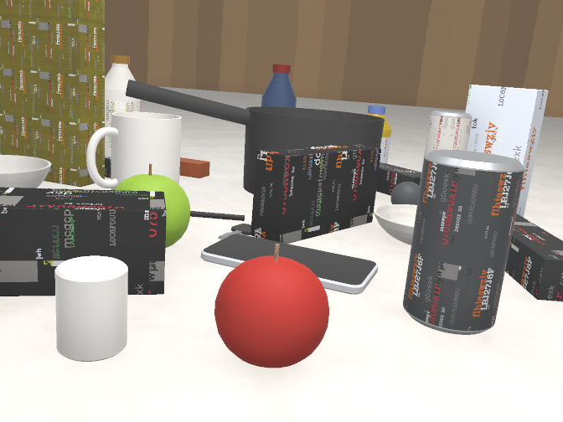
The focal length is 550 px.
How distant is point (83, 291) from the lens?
29.8cm

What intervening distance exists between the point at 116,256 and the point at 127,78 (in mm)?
555

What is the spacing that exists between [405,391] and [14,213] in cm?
27.8

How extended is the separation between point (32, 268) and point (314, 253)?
0.801 feet

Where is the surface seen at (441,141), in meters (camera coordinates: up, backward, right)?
(0.091, -0.717, 0.207)

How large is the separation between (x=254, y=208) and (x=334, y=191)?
0.307 ft

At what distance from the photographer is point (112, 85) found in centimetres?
86.1

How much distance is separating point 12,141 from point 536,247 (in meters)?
0.662

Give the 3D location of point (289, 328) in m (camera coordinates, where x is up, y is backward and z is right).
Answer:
(-0.063, -0.293, 0.004)

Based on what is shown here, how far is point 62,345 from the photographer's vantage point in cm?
31.0

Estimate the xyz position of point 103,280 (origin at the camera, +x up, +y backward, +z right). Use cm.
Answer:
(-3.9, -30.0, -9.9)

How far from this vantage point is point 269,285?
29.7 centimetres

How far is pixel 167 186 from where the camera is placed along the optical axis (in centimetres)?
48.3

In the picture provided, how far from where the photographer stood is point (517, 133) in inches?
27.71

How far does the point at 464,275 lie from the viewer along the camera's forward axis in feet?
1.225

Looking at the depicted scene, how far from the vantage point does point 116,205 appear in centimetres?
39.7

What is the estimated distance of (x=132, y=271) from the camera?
399mm
